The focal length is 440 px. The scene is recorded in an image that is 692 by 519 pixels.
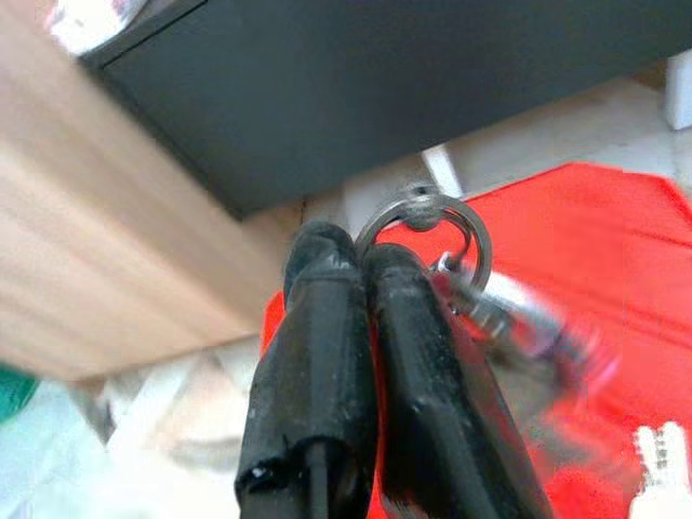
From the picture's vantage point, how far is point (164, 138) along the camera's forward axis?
26.49 inches

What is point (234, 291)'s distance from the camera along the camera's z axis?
76.4 cm

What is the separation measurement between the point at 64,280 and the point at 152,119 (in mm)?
289

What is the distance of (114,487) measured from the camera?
890 millimetres

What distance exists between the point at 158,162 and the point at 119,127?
74 millimetres

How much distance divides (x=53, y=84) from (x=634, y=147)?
0.925 meters

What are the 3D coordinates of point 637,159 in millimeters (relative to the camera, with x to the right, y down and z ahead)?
(520, -169, 774)

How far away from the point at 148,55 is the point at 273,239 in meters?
0.418

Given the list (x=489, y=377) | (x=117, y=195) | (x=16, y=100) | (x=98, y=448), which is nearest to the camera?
(x=489, y=377)

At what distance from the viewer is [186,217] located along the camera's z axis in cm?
70.8

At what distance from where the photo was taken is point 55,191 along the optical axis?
0.534 m

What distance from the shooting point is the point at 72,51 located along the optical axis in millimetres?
573

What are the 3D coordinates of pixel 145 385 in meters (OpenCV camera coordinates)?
(-0.466, 0.306, 1.024)

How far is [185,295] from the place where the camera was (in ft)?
2.344

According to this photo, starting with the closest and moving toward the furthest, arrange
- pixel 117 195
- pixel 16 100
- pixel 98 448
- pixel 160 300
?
pixel 16 100
pixel 117 195
pixel 160 300
pixel 98 448

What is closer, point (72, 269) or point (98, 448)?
point (72, 269)

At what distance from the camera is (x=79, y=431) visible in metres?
1.044

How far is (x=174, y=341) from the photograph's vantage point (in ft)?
2.746

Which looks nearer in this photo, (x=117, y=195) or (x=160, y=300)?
(x=117, y=195)

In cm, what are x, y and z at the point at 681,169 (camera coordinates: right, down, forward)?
(56.2, -14.2, 72.7)

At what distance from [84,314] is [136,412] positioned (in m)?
0.330

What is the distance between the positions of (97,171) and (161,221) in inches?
4.36

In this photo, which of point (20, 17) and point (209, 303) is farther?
point (209, 303)
